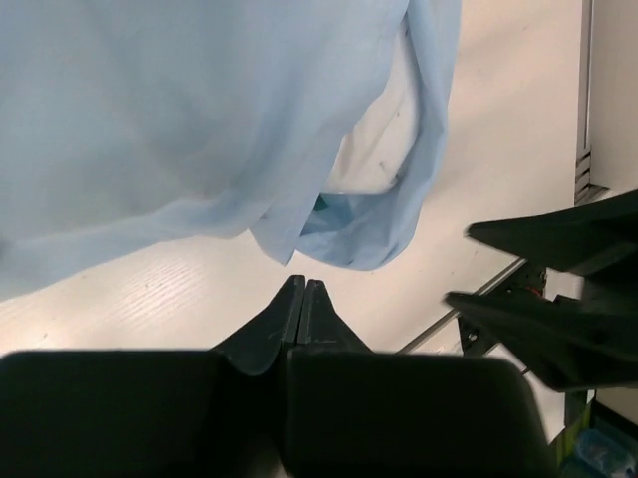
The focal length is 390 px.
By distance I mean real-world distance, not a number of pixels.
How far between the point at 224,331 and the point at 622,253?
31.1 cm

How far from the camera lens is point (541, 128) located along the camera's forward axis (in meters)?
0.522

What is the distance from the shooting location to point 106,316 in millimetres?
307

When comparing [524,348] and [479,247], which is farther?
[479,247]

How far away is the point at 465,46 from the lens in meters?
0.403

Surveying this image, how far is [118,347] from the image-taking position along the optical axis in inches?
12.63

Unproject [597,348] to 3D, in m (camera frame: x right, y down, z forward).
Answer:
(0.124, 0.045, 0.171)

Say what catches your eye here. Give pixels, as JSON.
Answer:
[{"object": "pillow", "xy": [374, 149]}]

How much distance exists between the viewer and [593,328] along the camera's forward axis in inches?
6.80

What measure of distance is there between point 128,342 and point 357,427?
34.4 centimetres

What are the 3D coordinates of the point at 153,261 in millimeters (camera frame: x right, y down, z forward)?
(-135, 12, 313)

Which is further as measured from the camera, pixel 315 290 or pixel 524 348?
pixel 524 348

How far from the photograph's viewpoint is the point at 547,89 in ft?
1.636

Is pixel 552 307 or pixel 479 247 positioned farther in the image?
pixel 479 247

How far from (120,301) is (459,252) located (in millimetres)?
405

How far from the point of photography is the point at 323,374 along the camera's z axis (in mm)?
31

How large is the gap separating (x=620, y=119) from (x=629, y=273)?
52.4cm

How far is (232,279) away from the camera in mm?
355
